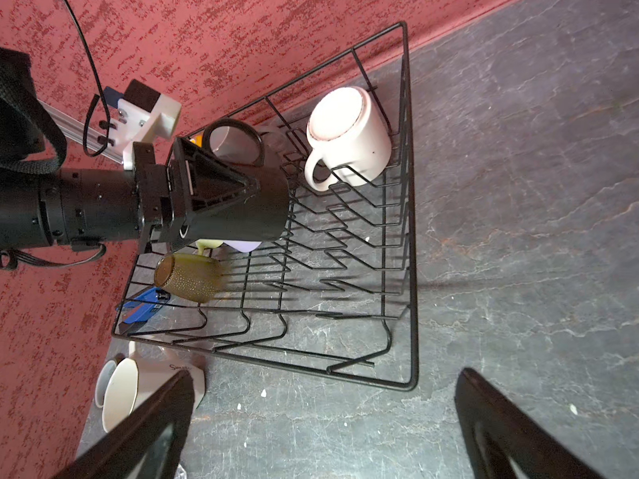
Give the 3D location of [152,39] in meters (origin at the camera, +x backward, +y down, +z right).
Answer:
(-0.450, -0.319, -0.284)

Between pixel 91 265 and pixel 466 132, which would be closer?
pixel 466 132

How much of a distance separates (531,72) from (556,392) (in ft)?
1.023

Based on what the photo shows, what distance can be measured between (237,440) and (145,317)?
342 mm

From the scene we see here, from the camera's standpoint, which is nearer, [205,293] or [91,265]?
[205,293]

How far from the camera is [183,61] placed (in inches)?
19.07

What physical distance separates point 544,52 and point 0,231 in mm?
519

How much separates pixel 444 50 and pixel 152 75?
1.725 ft

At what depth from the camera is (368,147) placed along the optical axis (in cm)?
30.3

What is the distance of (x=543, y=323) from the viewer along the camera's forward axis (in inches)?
9.28

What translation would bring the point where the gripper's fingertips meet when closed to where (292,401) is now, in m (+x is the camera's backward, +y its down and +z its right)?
(-0.250, 0.143, -0.034)

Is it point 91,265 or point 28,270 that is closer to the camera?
point 28,270

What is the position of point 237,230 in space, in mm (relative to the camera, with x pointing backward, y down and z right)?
(-264, -9, -80)

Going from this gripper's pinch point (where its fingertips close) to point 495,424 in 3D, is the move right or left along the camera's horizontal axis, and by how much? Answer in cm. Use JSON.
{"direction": "right", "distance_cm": 4.7}

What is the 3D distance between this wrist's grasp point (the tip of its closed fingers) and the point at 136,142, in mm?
216

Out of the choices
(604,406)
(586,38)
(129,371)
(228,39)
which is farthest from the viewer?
(228,39)

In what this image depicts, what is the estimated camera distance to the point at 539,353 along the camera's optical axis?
0.232 metres

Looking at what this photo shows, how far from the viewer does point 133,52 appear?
1.564ft

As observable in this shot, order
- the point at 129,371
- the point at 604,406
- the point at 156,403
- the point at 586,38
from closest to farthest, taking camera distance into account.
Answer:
the point at 156,403
the point at 604,406
the point at 586,38
the point at 129,371

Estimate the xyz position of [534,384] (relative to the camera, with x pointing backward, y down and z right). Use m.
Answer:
(-0.228, 0.114, 0.181)

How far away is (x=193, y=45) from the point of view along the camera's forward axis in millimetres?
455

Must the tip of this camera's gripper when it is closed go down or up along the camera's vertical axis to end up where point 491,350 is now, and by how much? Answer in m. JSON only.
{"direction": "down", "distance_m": 0.047}

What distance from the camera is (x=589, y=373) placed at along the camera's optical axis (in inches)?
8.40

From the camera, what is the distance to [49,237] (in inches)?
7.53

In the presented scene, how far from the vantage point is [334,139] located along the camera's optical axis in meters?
0.290

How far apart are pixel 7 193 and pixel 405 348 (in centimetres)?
34.4

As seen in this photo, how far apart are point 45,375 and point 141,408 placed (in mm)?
796
